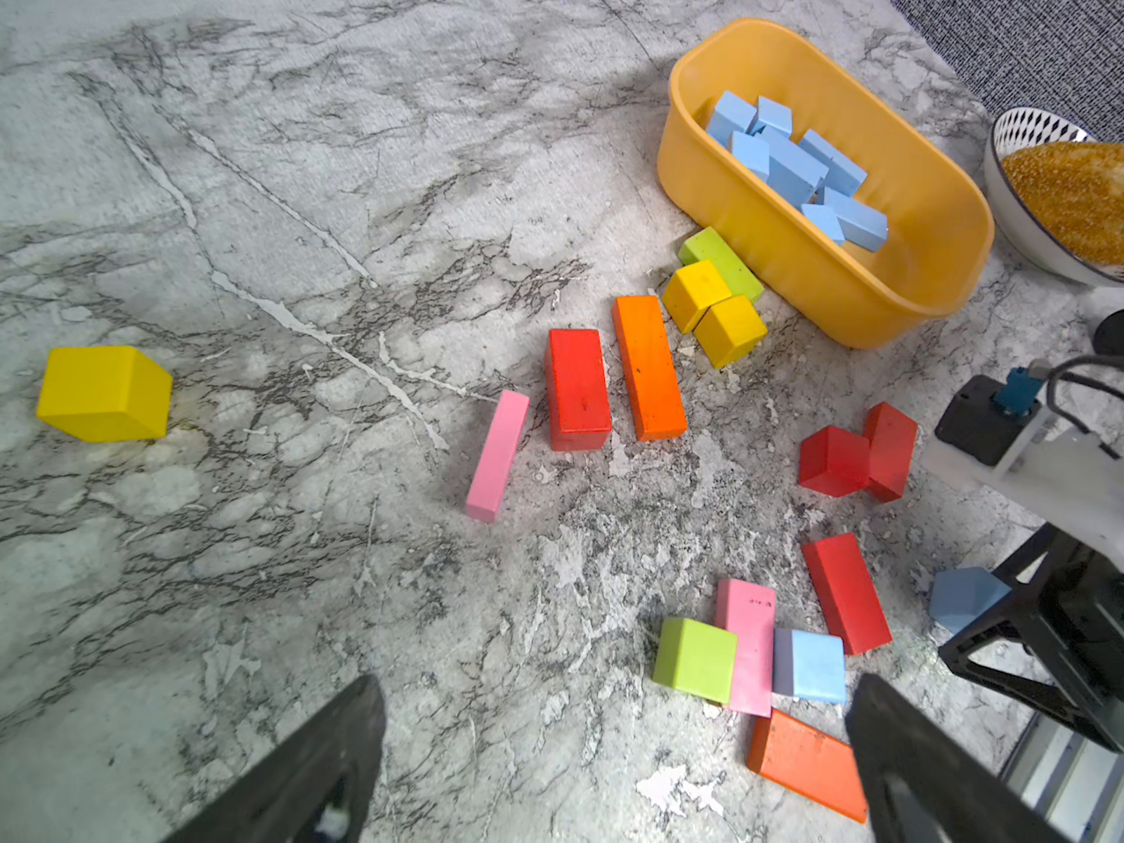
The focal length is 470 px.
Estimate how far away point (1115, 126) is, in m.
0.517
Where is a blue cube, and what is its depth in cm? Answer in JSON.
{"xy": [806, 657], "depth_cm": 23.2}
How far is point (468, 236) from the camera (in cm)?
29.9
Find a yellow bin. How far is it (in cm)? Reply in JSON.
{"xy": [863, 293], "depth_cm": 29.8}
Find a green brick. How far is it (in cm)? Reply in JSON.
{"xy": [694, 662], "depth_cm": 21.7}
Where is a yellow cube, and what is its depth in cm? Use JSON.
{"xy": [104, 388], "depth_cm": 19.5}
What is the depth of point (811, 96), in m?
0.377
